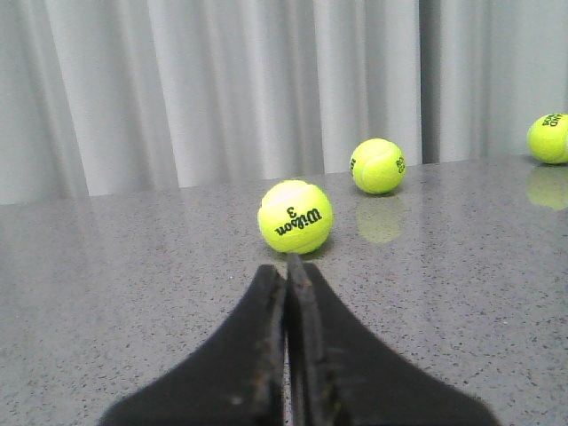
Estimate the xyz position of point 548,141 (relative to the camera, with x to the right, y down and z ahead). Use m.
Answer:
(0.334, -0.065, 0.555)

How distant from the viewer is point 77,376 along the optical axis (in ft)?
0.88

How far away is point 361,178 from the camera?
0.53 meters

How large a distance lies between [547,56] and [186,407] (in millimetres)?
711

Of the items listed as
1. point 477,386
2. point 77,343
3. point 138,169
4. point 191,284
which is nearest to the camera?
point 477,386

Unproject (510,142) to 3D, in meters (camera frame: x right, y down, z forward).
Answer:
(0.344, -0.077, 0.668)

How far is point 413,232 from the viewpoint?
422 millimetres

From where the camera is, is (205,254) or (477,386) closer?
(477,386)

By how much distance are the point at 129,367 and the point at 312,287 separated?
218 mm

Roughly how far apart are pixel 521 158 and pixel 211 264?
0.48 m

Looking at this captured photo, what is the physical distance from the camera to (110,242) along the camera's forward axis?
0.48 m

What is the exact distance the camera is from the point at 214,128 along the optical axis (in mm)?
676

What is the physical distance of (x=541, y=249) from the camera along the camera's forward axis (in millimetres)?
361

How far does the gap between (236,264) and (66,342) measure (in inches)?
5.70

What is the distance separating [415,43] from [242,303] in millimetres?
595

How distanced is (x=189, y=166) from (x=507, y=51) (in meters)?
0.50

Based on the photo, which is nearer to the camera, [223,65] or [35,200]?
[223,65]

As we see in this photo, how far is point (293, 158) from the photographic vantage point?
2.238 feet

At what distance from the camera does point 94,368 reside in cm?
27.5

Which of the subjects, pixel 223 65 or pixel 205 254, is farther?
pixel 223 65

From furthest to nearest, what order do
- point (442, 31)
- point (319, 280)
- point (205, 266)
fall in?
point (442, 31), point (205, 266), point (319, 280)

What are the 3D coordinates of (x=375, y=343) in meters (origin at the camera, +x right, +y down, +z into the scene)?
(0.016, 0.027, 0.078)

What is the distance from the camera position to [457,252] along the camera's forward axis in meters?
0.37
